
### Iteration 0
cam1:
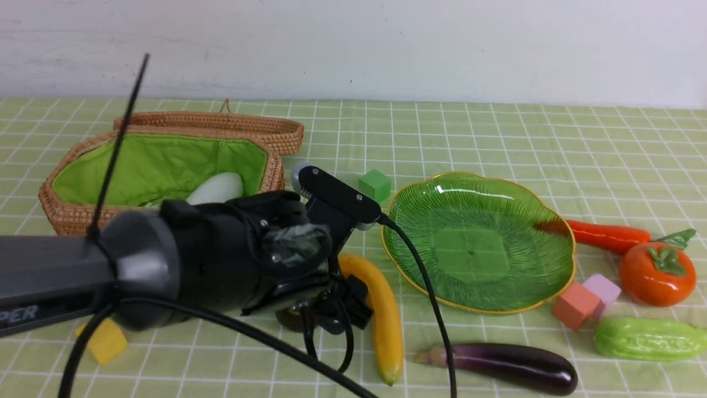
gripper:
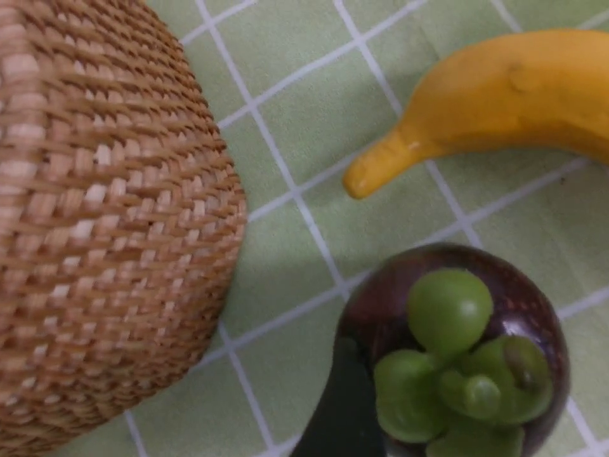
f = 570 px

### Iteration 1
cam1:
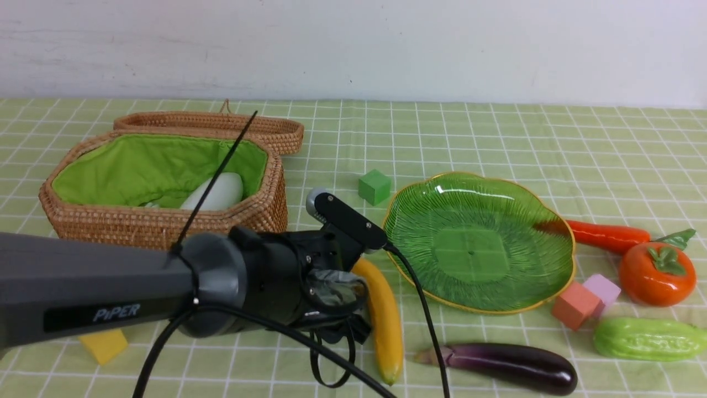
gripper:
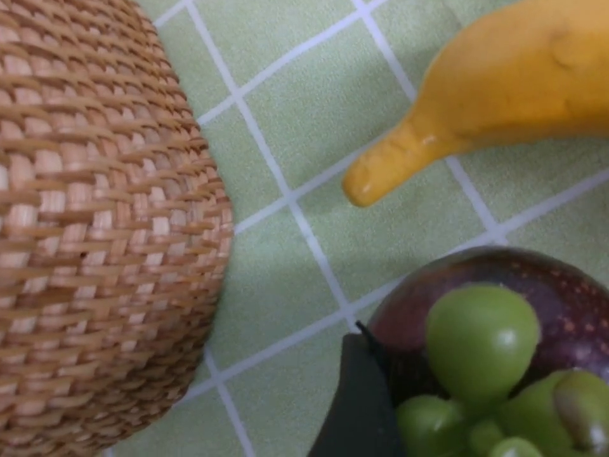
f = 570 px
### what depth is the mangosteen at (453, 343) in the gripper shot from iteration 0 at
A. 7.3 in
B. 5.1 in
B.

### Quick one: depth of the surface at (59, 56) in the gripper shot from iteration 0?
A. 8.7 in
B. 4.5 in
B.


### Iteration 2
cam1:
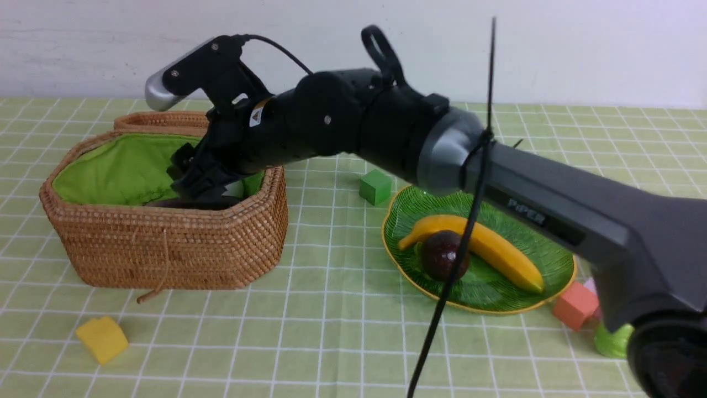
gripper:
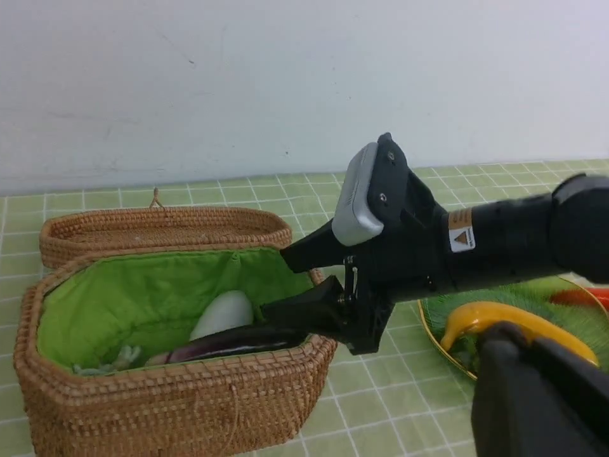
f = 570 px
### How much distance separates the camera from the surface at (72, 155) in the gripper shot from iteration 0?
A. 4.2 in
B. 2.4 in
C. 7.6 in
A.

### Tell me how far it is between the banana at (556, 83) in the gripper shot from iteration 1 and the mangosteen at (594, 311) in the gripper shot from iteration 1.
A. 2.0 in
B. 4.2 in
A.

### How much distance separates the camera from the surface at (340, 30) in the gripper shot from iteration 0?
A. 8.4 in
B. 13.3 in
A.

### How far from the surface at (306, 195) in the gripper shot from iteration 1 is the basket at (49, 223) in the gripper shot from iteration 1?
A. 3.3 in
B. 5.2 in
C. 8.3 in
A.

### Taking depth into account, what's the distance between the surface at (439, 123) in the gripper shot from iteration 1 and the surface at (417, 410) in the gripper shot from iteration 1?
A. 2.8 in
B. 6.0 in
A.

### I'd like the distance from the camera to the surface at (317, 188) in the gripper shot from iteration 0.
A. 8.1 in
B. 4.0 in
A.

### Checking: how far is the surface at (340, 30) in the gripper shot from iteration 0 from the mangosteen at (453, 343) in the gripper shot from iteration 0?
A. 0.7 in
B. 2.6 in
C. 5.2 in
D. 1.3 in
C.

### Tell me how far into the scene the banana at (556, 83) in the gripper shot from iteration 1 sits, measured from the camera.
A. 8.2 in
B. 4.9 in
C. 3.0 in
B.

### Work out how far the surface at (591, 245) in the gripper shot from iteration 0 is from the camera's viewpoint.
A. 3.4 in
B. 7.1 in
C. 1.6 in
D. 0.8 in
B.

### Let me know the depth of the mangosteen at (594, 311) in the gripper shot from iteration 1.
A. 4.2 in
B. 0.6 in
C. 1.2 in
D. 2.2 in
A.

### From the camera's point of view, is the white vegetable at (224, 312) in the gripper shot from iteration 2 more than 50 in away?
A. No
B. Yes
A.

